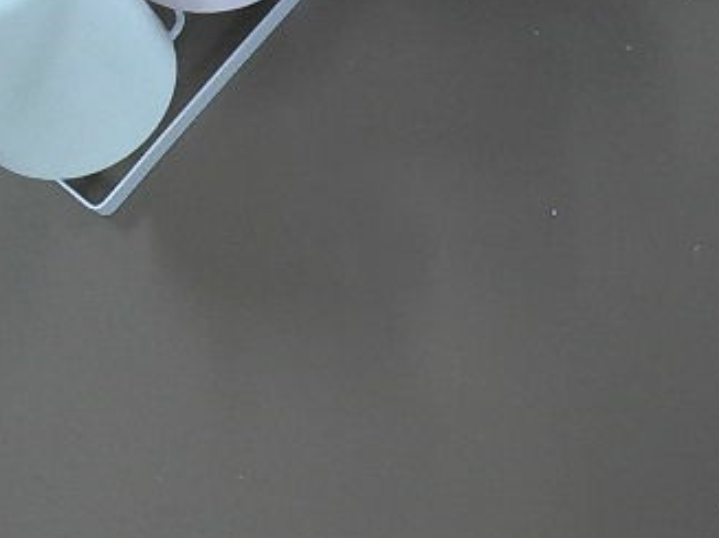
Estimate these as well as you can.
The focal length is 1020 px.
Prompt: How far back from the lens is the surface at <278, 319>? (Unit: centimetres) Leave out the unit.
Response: 43

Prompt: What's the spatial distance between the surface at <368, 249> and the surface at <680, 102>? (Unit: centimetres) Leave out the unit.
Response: 14

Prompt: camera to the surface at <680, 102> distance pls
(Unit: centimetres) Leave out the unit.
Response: 43

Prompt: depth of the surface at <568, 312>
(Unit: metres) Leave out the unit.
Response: 0.42

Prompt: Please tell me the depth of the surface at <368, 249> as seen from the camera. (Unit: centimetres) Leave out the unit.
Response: 43

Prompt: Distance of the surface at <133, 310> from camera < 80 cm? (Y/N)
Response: Y.

